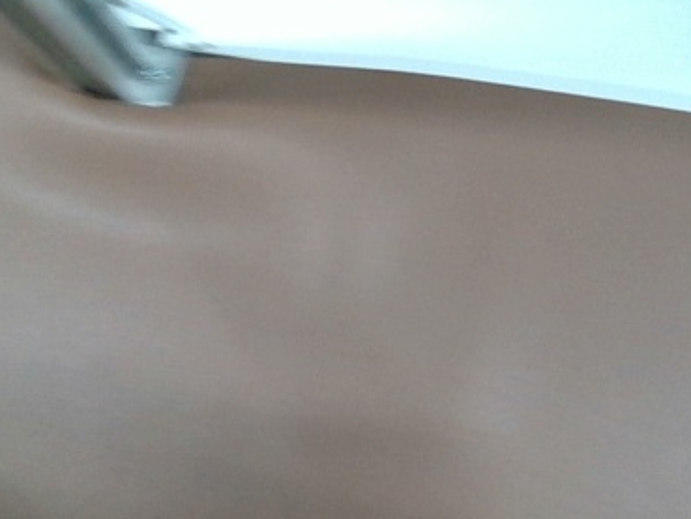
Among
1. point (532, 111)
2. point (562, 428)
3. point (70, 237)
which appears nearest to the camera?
point (562, 428)

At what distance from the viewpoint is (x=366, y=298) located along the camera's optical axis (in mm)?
402

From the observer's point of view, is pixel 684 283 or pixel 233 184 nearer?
pixel 684 283

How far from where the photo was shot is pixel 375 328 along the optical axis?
396 millimetres

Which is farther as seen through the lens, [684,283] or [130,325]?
[130,325]

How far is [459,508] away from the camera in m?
0.361

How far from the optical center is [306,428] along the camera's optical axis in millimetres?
388

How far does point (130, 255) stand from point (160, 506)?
0.147 meters

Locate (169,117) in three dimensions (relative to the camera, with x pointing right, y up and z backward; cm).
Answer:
(-10.8, 8.7, -45.9)

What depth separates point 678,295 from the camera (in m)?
0.372

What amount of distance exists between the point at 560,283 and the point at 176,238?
221 mm

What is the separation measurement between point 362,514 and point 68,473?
0.170 m

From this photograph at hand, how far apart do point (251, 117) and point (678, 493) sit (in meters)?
0.316

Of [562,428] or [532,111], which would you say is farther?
[532,111]

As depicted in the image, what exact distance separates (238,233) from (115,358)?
102mm

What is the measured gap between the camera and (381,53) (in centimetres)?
44.4

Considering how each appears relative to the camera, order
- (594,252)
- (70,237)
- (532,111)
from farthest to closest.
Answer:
(70,237)
(532,111)
(594,252)

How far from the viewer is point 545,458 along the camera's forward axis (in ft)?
1.182

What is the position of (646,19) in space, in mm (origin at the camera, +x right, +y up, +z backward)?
(170, 134, -418)

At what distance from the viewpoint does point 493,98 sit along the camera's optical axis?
42.3 centimetres

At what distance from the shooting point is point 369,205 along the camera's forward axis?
41.8 centimetres

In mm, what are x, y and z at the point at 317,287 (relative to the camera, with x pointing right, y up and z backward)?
(-16, -16, -410)

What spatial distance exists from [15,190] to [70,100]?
6.7 centimetres
